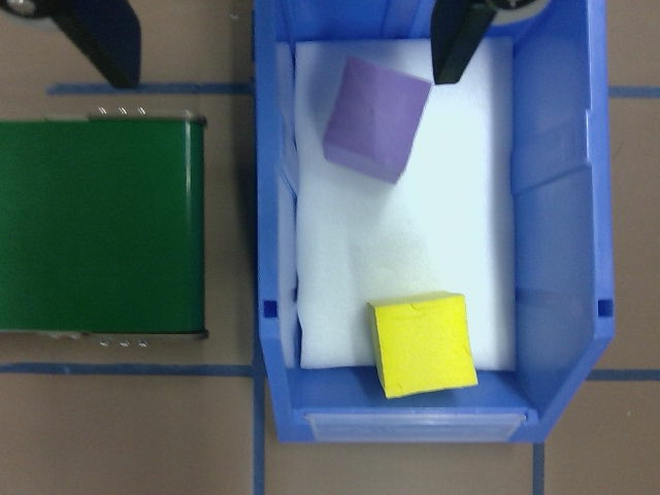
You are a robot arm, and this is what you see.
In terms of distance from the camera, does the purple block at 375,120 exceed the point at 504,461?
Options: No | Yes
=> No
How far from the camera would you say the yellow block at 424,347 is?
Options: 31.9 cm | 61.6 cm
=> 31.9 cm
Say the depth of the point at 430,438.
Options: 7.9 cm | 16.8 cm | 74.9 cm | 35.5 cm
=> 35.5 cm
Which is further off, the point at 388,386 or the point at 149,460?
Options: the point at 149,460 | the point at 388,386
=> the point at 149,460
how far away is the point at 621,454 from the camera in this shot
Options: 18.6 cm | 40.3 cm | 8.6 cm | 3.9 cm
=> 40.3 cm
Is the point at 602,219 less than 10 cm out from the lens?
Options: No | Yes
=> No
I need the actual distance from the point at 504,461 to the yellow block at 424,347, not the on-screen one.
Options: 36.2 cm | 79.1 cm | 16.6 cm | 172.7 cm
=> 16.6 cm
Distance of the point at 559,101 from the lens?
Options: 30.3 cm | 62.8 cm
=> 30.3 cm
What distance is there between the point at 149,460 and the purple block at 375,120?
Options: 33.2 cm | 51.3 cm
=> 33.2 cm
